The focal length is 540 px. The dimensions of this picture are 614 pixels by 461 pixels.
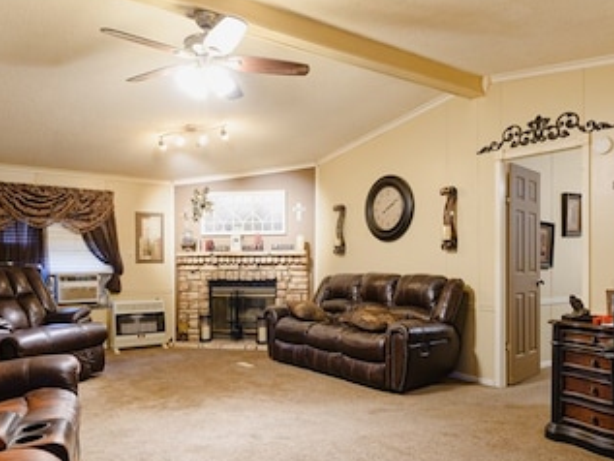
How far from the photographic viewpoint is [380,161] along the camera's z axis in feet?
20.4

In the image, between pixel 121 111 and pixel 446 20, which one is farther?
pixel 121 111

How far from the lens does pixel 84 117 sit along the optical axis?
518 cm

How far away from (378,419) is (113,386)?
8.22 feet

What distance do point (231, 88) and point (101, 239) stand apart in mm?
4340

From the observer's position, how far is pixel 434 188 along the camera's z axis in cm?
546

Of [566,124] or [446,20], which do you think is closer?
[446,20]

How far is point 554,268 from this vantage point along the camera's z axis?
19.5 feet

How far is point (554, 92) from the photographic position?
443 cm

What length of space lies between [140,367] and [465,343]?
342 cm

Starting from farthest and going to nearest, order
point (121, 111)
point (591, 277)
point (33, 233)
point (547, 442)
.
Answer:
1. point (33, 233)
2. point (121, 111)
3. point (591, 277)
4. point (547, 442)

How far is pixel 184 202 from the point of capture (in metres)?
7.92

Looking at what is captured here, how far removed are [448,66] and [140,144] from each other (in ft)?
11.1

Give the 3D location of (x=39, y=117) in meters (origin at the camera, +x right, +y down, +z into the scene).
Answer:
(-2.47, -1.01, 5.14)

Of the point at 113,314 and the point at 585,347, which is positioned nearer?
the point at 585,347

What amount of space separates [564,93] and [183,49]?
292 centimetres

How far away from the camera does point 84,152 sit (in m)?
6.33

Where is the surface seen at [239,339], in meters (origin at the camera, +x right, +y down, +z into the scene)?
(-0.95, 1.57, 7.42)

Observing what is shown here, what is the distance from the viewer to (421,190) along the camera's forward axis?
564 centimetres

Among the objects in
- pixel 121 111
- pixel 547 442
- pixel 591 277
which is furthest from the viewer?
pixel 121 111

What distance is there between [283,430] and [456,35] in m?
2.91

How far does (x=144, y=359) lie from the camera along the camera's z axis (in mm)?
6226

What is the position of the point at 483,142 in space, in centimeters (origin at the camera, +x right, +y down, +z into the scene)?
(157, -75, 493)
